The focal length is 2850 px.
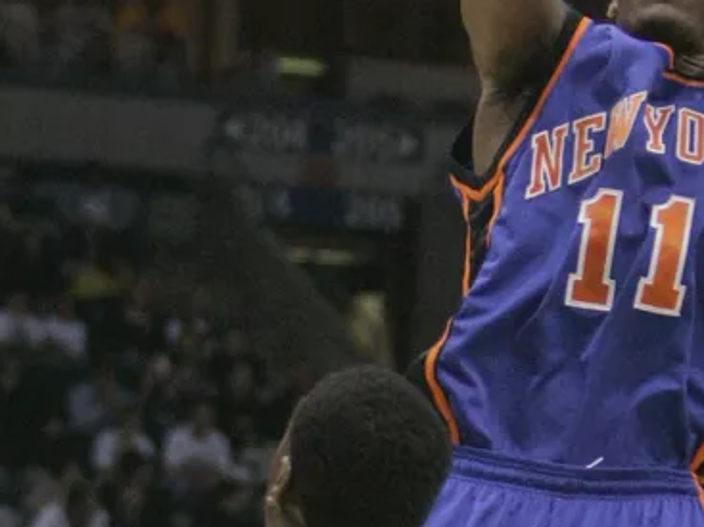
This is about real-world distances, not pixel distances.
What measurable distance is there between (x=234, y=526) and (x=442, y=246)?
20.6ft

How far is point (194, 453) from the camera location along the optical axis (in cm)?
1632

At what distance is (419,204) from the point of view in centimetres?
2191

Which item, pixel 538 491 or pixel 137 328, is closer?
pixel 538 491

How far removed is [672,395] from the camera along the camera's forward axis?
4484 mm

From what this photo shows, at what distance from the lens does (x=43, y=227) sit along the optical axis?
61.4 ft

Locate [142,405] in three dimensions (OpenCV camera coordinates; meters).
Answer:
(-1.23, 0.83, 16.89)

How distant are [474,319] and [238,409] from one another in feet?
42.2

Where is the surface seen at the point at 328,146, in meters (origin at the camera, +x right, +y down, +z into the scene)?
(-0.17, -0.89, 21.65)

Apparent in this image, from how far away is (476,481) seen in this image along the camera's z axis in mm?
4498

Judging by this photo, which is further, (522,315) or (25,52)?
(25,52)

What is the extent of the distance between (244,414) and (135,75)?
4795 mm

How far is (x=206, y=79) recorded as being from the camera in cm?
2258

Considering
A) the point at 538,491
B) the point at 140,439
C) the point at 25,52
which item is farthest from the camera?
the point at 25,52

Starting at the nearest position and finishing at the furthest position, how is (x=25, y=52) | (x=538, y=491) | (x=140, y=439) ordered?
(x=538, y=491) → (x=140, y=439) → (x=25, y=52)

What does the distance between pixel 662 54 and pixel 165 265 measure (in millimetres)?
15237

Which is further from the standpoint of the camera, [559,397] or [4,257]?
[4,257]

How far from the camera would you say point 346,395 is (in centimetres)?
343

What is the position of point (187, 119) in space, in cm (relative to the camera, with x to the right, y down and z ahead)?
(-123, -108, 2142)

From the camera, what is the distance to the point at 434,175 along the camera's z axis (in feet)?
71.5

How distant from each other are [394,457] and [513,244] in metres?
1.20

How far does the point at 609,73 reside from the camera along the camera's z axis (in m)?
4.64

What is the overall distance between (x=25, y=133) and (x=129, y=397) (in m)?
4.63
